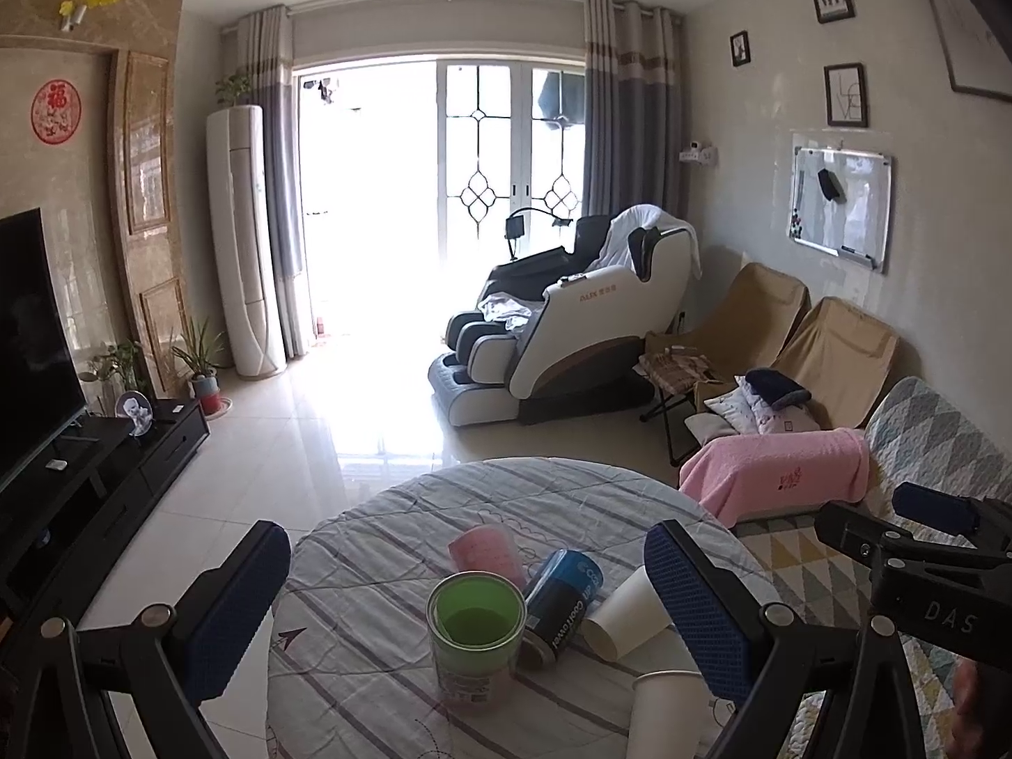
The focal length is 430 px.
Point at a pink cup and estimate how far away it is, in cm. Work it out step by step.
Position in the image: (487, 549)
Opposite edges: (455, 539), (520, 560)
Apparent size = √((520 − 455)² + (560 − 539)²) = 68 px
Actual size ≈ 6.8 cm
Depth = focal length × actual size / apparent size = 430 × 6.8 / 68 = 43.0 cm
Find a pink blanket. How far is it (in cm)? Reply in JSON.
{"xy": [738, 477], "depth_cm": 83.4}
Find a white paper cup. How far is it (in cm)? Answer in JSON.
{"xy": [630, 615], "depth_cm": 32.8}
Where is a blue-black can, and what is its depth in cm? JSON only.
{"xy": [568, 581], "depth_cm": 36.5}
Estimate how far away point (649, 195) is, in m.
2.383
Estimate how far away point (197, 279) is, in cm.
220.7
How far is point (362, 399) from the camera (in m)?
2.304
